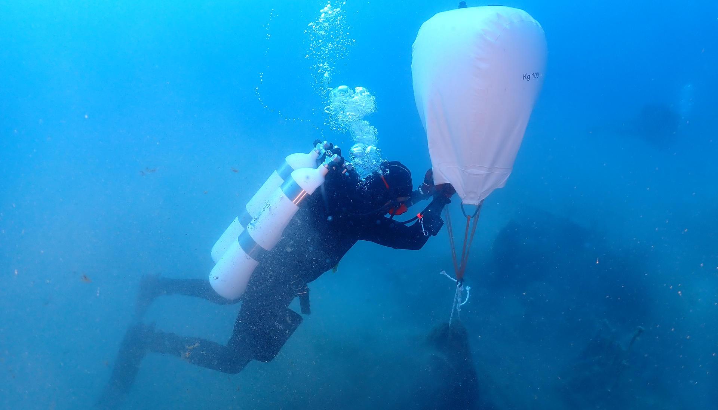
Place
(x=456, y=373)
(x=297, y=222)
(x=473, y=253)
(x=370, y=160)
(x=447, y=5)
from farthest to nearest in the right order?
(x=447, y=5), (x=473, y=253), (x=456, y=373), (x=370, y=160), (x=297, y=222)

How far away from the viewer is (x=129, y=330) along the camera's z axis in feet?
17.3

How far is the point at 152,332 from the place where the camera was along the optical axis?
5090 mm

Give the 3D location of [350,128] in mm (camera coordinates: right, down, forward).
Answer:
(-223, -2039, 8422)

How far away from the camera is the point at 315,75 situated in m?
16.6

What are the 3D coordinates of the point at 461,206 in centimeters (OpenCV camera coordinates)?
(118, 2, 365)

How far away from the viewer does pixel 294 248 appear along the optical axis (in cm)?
353

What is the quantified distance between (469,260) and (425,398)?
4852mm

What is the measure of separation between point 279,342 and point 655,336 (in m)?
8.01

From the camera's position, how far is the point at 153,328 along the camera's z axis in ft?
16.9

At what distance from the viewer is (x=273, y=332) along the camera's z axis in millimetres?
3994

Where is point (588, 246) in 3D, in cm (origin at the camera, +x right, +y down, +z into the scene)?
(643, 117, 891)

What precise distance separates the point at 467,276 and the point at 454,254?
5.49 meters

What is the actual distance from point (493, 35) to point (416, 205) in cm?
895

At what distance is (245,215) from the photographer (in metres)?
4.47

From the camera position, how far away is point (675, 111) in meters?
13.2

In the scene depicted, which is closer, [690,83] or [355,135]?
[355,135]

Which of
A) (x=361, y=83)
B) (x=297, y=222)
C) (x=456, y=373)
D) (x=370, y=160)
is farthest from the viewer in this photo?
(x=361, y=83)

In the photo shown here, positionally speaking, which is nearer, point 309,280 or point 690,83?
point 309,280

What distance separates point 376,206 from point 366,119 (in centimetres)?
1283

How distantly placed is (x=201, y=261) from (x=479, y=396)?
9558 millimetres

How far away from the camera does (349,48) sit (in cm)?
1434

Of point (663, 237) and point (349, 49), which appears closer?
point (663, 237)
